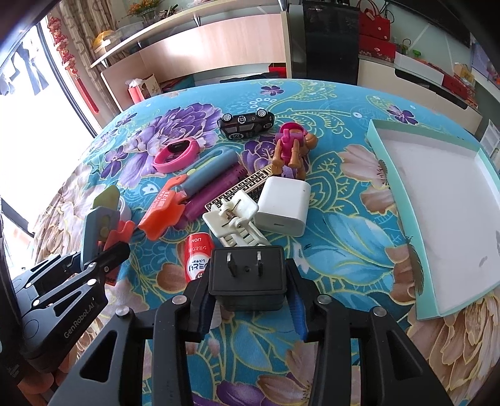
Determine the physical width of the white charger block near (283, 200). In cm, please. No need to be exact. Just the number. 4
